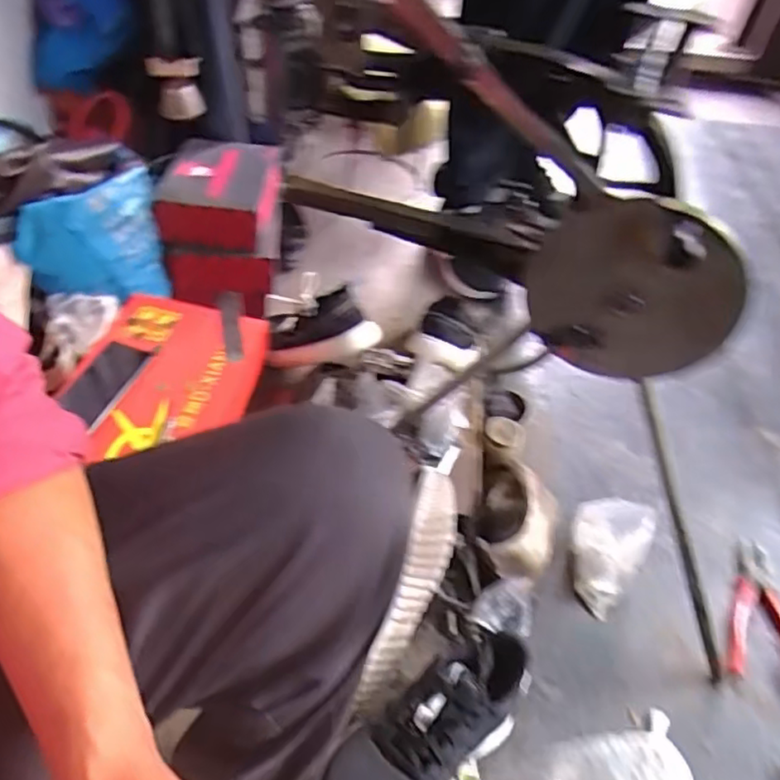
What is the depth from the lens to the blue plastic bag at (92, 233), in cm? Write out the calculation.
Edges: (13, 241), (160, 241)
Actual size across the line of sight: about 22.5 cm
Size in the image = 160 - 13 = 147 px
Focal length: about 640 px
Depth = focal length * actual size / size in the image = 640 * 22.5 / 147 = 98.0 cm
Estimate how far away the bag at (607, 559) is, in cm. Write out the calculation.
Edges: (606, 498), (606, 619)
Actual size across the line of sight: about 15.0 cm
Size in the image = 619 - 498 = 121 px
Depth = focal length * actual size / size in the image = 640 * 15.0 / 121 = 79.3 cm
